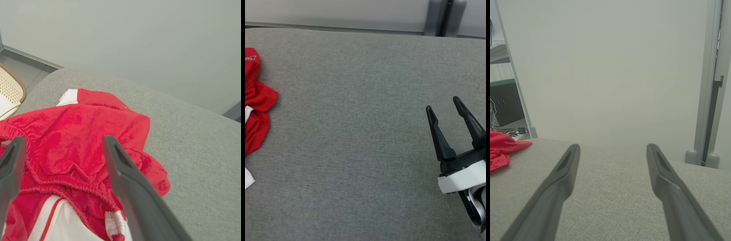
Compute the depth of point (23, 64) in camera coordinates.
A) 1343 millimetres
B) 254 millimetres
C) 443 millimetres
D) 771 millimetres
D)
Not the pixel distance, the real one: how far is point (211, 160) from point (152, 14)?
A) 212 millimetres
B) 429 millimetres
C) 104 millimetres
B)
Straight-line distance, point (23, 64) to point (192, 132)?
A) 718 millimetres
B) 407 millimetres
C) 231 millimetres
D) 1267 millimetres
A)
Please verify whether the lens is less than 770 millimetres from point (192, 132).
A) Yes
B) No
A)
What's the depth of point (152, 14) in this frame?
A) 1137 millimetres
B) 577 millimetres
B)
